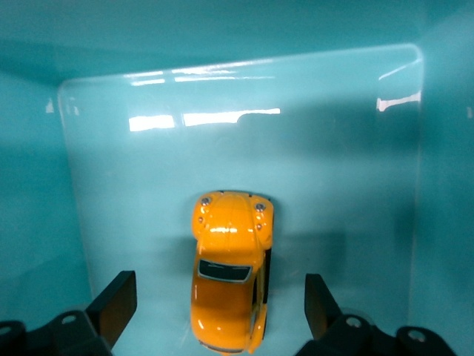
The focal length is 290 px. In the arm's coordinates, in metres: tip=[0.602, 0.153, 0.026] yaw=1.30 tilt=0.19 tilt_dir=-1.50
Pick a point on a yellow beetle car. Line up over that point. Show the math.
Yellow beetle car: pixel (231, 278)
Going straight down, the gripper lands at: (221, 289)
Error right in the picture: about 0.007 m
Error up in the picture: about 0.011 m
Picture right, in the arm's axes = (cos(yaw), sin(yaw)) = (cos(1.30), sin(1.30)) = (0.267, 0.964)
Picture up, in the arm's axes = (-sin(yaw), cos(yaw)) = (-0.964, 0.267)
Move = error right * picture right + error up * picture up = 0.007 * (0.267, 0.964) + 0.011 * (-0.964, 0.267) = (-0.009, 0.010) m
Target = tip + move = (0.602, 0.153) + (-0.009, 0.010) = (0.593, 0.163) m
Distance to move = sqrt((-0.009)^2 + 0.010^2) = 0.013 m
Lined up before the move (within 0.02 m)? 0.013 < 0.02, so yes
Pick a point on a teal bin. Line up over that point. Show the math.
Teal bin: pixel (341, 164)
Going straight down, the gripper lands at: (221, 289)
Error right in the picture: about 0.067 m
Error up in the picture: about 0.069 m
Picture right, in the arm's axes = (cos(yaw), sin(yaw)) = (cos(1.30), sin(1.30)) = (0.267, 0.964)
Picture up, in the arm's axes = (-sin(yaw), cos(yaw)) = (-0.964, 0.267)
Move = error right * picture right + error up * picture up = 0.067 * (0.267, 0.964) + 0.069 * (-0.964, 0.267) = (-0.049, 0.083) m
Target = tip + move = (0.602, 0.153) + (-0.049, 0.083) = (0.553, 0.236) m
Distance to move = sqrt((-0.049)^2 + 0.083^2) = 0.096 m
Lined up before the move (within 0.02 m)? 0.096 >= 0.02, so no
